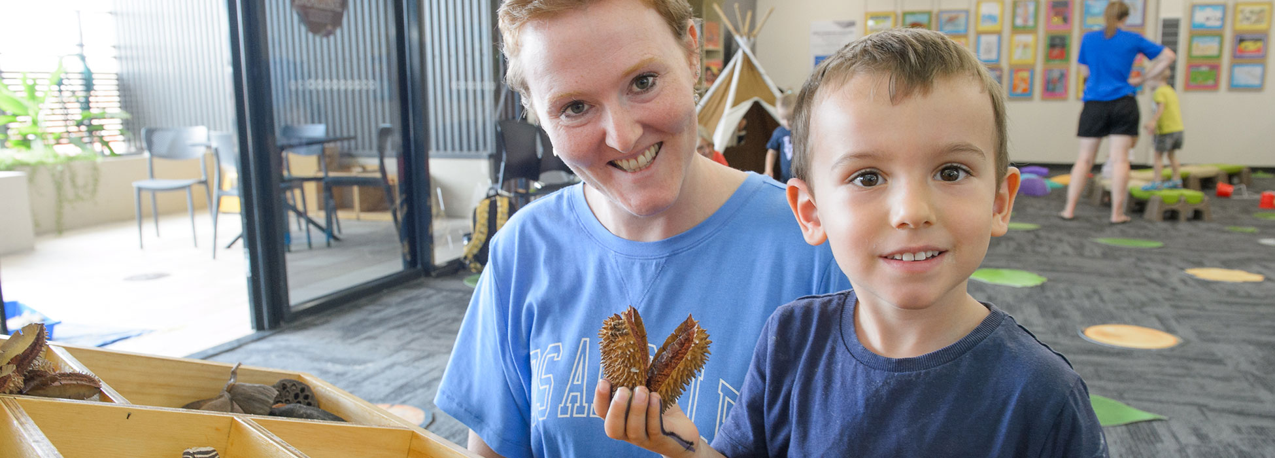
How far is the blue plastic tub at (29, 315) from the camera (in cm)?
335.5
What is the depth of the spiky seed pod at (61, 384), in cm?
94.2
